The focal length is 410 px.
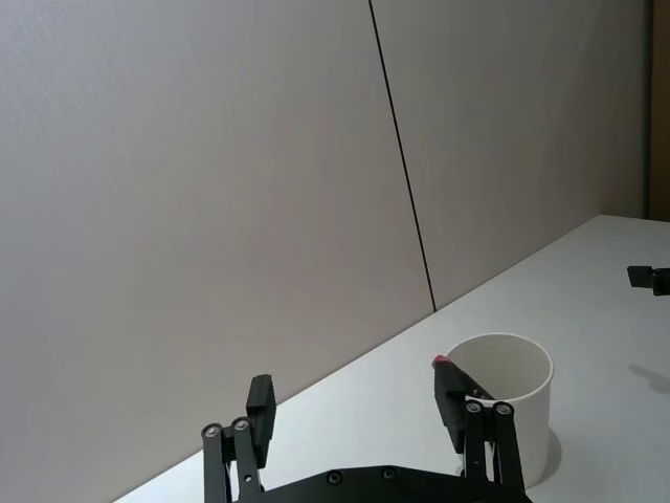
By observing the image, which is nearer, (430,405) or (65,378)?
(65,378)

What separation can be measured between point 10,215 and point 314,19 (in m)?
0.368

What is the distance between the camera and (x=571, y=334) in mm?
520

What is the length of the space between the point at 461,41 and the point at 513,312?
391 millimetres

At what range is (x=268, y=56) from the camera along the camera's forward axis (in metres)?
0.452

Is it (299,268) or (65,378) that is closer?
(65,378)

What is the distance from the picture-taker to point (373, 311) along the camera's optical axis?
22.99 inches

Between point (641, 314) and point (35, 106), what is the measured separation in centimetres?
70.9

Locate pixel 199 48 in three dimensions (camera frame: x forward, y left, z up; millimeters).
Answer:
(417, 140, 200)

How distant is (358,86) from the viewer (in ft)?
1.679

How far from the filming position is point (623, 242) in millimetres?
704

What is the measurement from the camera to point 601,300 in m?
0.572

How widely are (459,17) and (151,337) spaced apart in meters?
0.568

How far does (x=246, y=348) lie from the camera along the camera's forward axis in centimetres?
50.1

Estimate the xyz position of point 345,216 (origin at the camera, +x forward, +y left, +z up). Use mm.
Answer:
(536, -12, 37)

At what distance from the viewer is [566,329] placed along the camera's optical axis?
53.0cm

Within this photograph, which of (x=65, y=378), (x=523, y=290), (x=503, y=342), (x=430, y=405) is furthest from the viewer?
(x=523, y=290)

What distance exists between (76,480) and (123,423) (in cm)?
7.0

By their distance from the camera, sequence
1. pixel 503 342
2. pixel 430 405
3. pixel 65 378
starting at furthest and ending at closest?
pixel 430 405, pixel 65 378, pixel 503 342

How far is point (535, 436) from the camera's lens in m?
0.315

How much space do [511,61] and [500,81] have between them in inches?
1.40

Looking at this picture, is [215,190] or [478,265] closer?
[215,190]

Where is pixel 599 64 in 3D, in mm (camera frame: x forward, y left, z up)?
(728, -468, 322)
